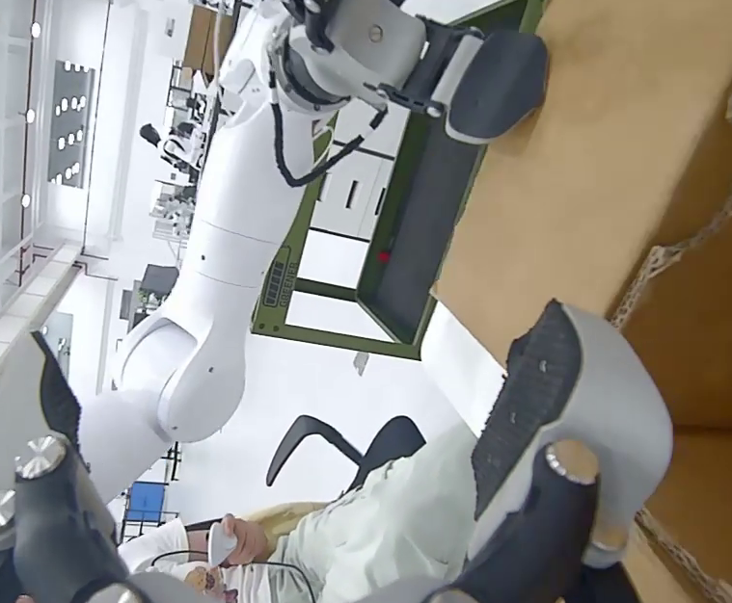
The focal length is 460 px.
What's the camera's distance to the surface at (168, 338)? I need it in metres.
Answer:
0.39
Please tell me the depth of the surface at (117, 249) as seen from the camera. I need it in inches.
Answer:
247
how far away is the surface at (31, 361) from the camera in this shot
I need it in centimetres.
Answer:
9
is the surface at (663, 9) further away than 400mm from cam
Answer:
nope
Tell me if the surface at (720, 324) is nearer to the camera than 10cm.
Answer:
nope
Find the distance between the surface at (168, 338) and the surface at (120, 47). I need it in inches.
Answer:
271
